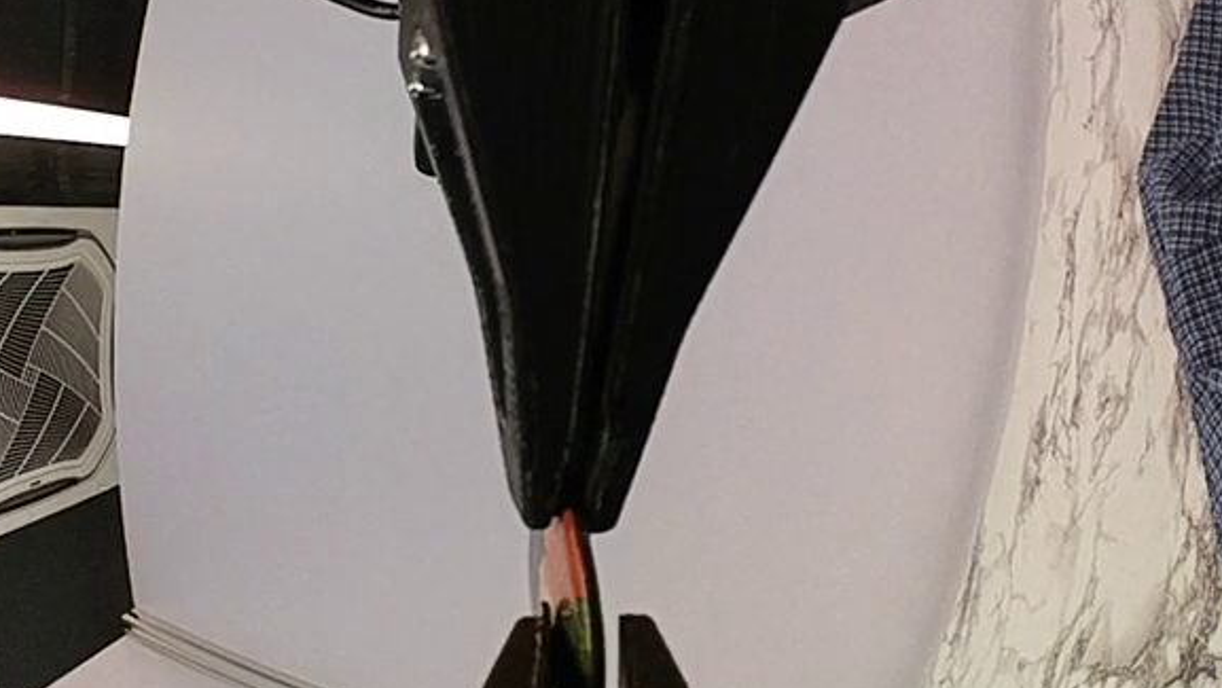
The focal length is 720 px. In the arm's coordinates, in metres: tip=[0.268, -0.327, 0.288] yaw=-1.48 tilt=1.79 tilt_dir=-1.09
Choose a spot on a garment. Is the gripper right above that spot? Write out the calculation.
Garment: at (1193, 153)
Spot straight below the gripper: right of the image
Offset right in the image: about 0.277 m (as if seen from straight overhead; perspective puts the point's pixel left of the landing spot)
Offset up in the image: about 0.059 m
Image right, in the arm's axes = (cos(yaw), sin(yaw)) = (cos(-1.48), sin(-1.48)) = (0.091, -0.996)
Image up, in the arm's axes = (-sin(yaw), cos(yaw)) = (0.996, 0.091)
Move = offset right * image right + offset up * image up = 0.277 * (0.091, -0.996) + 0.059 * (0.996, 0.091) = (0.084, -0.271) m
Goal = tip + move = (0.268, -0.327) + (0.084, -0.271) = (0.352, -0.598) m
Distance to move = sqrt(0.084^2 + (-0.271)^2) = 0.284 m
Lined up (within 0.02 m)? 0.284 >= 0.02, so no
